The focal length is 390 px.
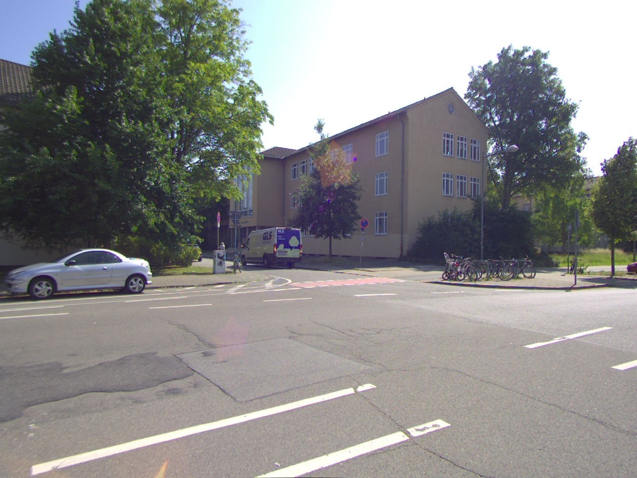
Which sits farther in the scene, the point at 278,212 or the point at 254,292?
the point at 278,212

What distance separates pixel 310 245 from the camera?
47.0 meters

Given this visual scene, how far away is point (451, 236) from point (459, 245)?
81 cm

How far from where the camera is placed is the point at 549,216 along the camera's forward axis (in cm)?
5492

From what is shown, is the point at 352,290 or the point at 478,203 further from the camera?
the point at 478,203

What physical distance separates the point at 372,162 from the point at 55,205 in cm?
2893

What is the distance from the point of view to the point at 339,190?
30929 mm

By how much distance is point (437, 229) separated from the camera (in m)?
30.8

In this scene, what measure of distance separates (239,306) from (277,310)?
1084 millimetres

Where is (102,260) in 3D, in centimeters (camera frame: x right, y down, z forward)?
(-641, 62, 1135)

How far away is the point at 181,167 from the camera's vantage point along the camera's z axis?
793 inches

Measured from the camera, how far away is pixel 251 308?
8381 millimetres

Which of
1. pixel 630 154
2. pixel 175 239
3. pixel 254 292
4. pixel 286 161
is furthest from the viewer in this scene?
pixel 286 161

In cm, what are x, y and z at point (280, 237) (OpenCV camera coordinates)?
(-239, -7, 2452)

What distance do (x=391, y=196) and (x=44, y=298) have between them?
29.7 meters

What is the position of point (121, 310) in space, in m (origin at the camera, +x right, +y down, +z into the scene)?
(-4.17, 1.45, 8.10)

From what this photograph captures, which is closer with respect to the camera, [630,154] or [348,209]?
[630,154]

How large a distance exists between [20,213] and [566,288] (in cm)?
2119

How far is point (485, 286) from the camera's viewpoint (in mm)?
15117

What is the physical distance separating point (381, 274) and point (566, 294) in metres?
8.89

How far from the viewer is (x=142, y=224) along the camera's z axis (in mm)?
16165

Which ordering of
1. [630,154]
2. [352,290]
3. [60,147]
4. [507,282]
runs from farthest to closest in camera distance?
[630,154], [507,282], [60,147], [352,290]

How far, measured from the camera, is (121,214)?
15.1 meters
